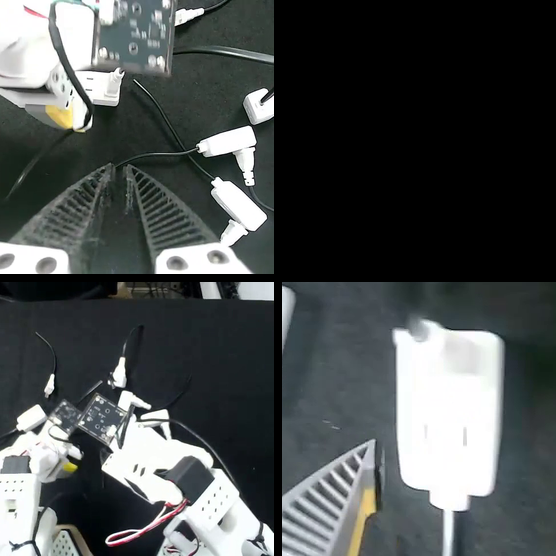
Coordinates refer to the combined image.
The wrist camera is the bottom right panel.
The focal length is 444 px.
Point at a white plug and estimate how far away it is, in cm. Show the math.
Position in the image: (448, 413)
Opposite edges: (448, 330), (448, 509)
Apparent size = 509 - 330 = 179 px
Actual size ≈ 5.8 cm
Distance from the camera = focal length × actual size / apparent size = 444 × 5.8 / 179 = 14.4 cm
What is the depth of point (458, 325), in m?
0.153
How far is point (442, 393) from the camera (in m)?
0.135
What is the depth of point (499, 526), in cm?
15.4
